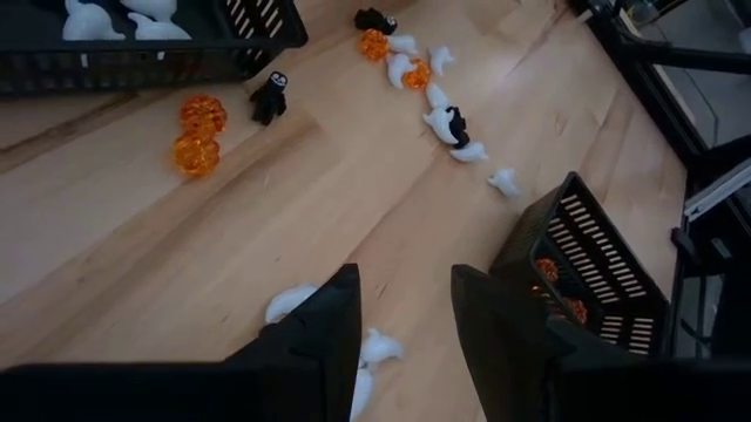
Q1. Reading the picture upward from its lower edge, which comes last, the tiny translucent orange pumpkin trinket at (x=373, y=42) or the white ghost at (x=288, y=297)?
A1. the tiny translucent orange pumpkin trinket

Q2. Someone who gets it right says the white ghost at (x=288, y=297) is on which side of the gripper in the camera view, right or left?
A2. left

